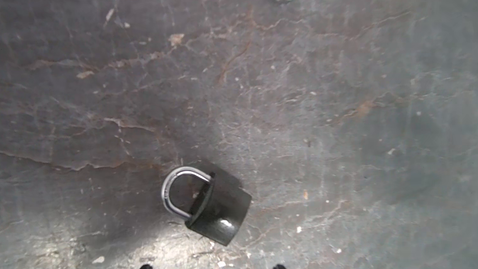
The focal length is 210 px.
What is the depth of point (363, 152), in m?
0.18
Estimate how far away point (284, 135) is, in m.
0.14
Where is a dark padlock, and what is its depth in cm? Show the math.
Position in the image: (220, 205)
Endpoints: (164, 181), (242, 221)
Size in the image = √((242 − 164)² + (221 − 181)²) = 88 px
True size ≈ 4.9 cm
Distance from the camera = focal length × true size / size in the image = 210 × 4.9 / 88 = 11.7 cm
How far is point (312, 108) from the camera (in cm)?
14.9
